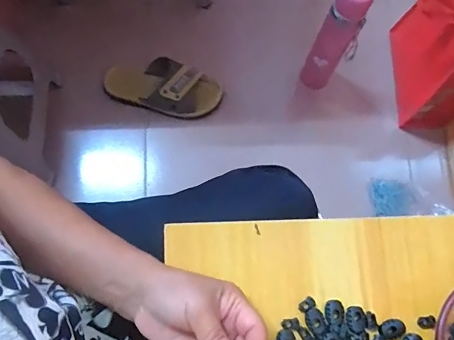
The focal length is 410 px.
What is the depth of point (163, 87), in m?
0.881
